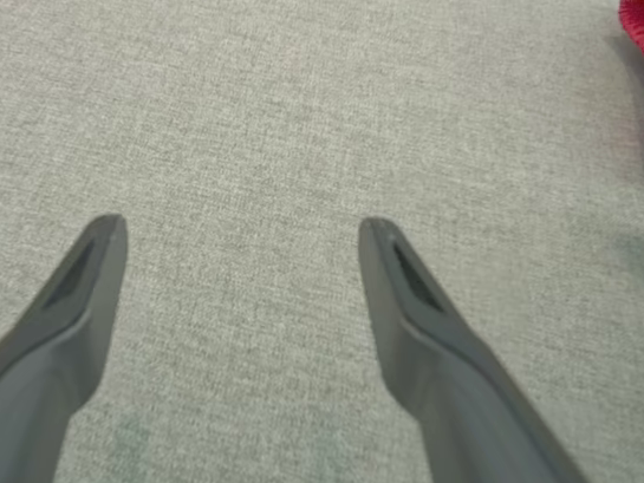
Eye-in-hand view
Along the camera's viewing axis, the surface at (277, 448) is 14.7 cm out.
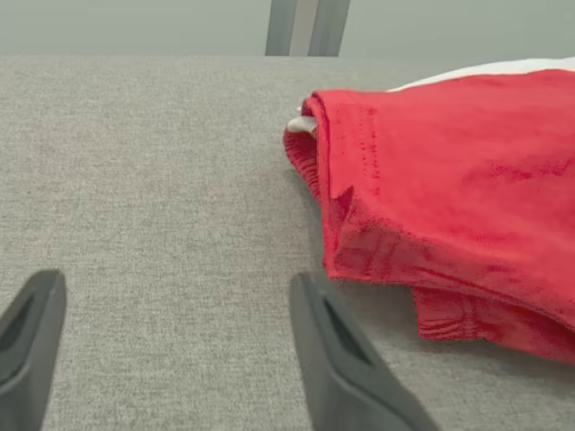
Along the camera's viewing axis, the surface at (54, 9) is 64.8 cm out.
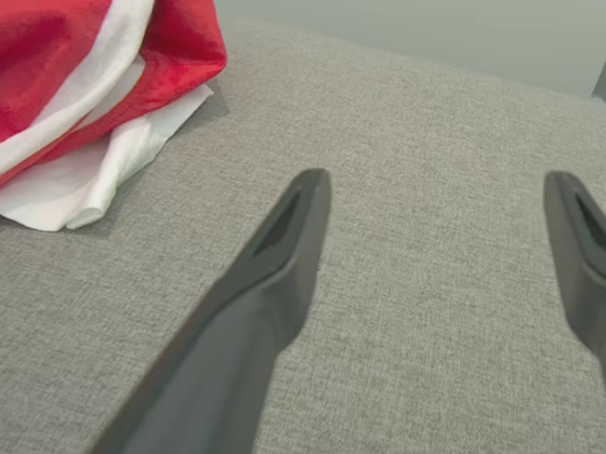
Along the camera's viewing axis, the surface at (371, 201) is 28.3 cm out.
